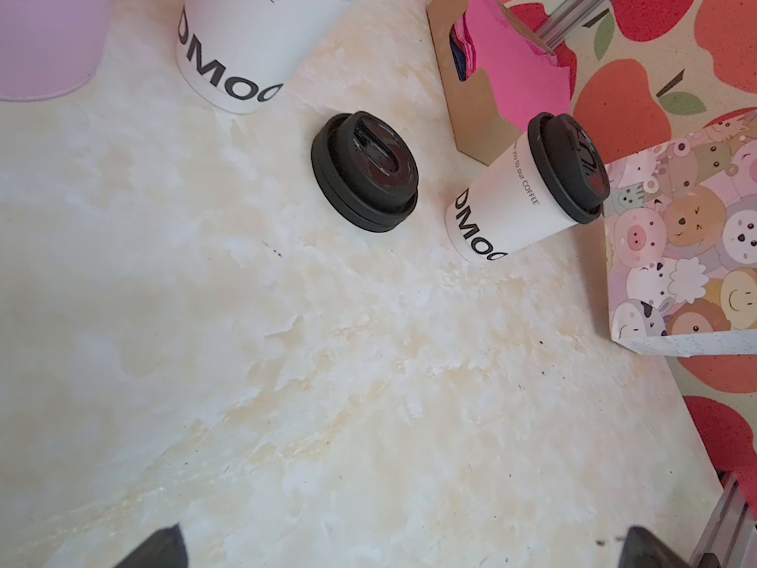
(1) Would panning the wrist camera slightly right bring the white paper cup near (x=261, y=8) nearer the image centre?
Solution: no
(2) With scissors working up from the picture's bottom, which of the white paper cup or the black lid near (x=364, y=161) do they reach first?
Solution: the black lid
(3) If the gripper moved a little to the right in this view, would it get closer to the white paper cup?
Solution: no
